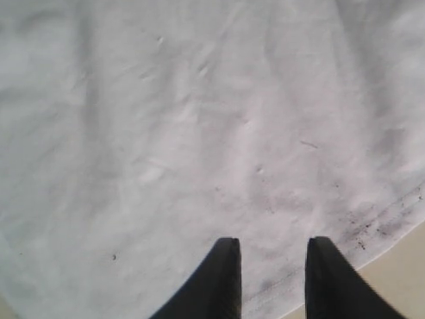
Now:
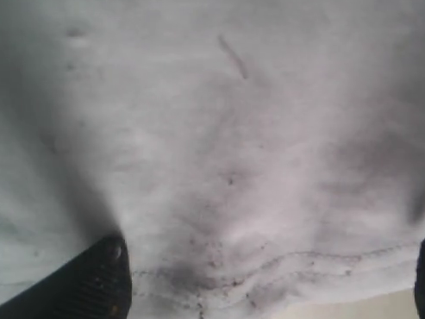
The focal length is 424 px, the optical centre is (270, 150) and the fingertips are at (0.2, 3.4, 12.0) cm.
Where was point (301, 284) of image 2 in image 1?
[406, 217]
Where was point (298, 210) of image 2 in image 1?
[377, 184]
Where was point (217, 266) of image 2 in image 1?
[355, 222]
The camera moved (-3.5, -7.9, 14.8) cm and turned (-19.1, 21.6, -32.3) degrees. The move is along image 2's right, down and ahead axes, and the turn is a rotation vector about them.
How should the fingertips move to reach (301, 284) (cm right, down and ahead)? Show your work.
In image 1: (406, 217)
Lens distortion: small
With the camera's turn undone = (406, 217) rotated by (19.1, -21.6, 32.3) degrees = (233, 96)
Parallax in y = 96 - 284 = -188 px
Pixels from centre = 96 - 150 = -54 px
Depth = (focal length * move down - pixels from centre * move ahead) / parallax = (424 * (-7.9) - (-54) * 14.8) / (-188) = (-3349.6 - (-799.2)) / (-188) = -2550.4 / (-188) = 13.6 cm
Right of the camera = (x - centre x) * depth / focal length = (301 - 270) * 13.6 / 424 = 1.0 cm
Down from the camera = (y - centre y) * depth / focal length = (284 - 150) * 13.6 / 424 = 4.3 cm
Offset = (right, down, depth) - fingertips = (1.0, 4.3, 13.6) - (0.2, 3.4, 12.0) = (0.8, 0.9, 1.6) cm
Would closing now pinch that exact spot? maybe
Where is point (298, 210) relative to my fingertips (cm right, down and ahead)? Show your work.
In image 1: (377, 184)
Lens distortion: small
With the camera's turn undone = (377, 184) rotated by (19.1, -21.6, 32.3) degrees = (227, 55)
Parallax in y = 55 - 210 = -155 px
Pixels from centre = 55 - 150 = -95 px
Depth = (focal length * move down - pixels from centre * move ahead) / parallax = (424 * (-7.9) - (-95) * 14.8) / (-155) = (-3349.6 - (-1406)) / (-155) = -1943.6 / (-155) = 12.5 cm
Right of the camera = (x - centre x) * depth / focal length = (298 - 270) * 12.5 / 424 = 0.8 cm
Down from the camera = (y - centre y) * depth / focal length = (210 - 150) * 12.5 / 424 = 1.8 cm
Offset = (right, down, depth) - fingertips = (0.8, 1.8, 12.5) - (0.2, 3.4, 12.0) = (0.6, -1.6, 0.5) cm
Would closing now pinch that exact spot? maybe
